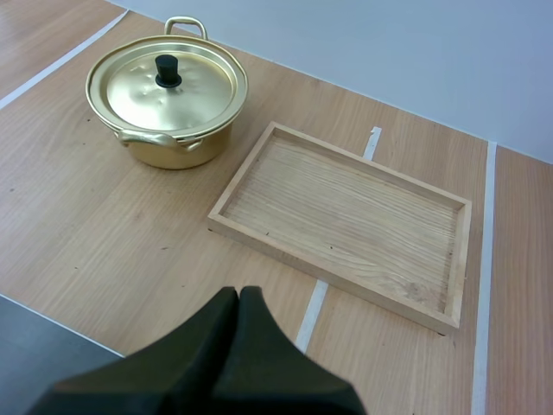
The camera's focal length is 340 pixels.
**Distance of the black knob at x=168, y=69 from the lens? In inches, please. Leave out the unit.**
13.3

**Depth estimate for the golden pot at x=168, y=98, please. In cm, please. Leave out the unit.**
34.6

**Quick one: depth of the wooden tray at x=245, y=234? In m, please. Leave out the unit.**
0.332

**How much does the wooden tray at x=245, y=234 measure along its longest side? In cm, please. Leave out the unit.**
26.0

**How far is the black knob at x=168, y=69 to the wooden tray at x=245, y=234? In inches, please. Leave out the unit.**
7.3

